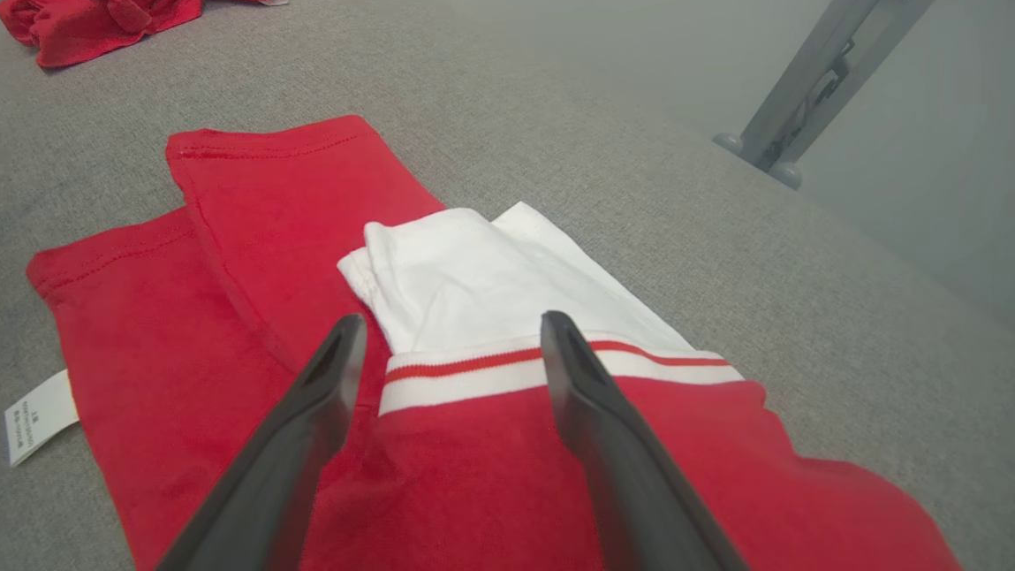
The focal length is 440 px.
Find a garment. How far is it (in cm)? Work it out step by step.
Location: (196, 298)
Endpoints: (83, 425), (335, 119)
Size in the image = √((335 - 83)² + (425 - 119)²) = 396 px
Real size ≈ 18.2 cm
Depth = focal length · real size / size in the image = 440 · 18.2 / 396 = 20.2 cm
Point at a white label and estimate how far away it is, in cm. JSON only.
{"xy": [43, 413], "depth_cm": 16.5}
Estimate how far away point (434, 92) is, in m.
0.292
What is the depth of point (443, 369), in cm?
11.7
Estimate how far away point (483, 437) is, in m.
0.104
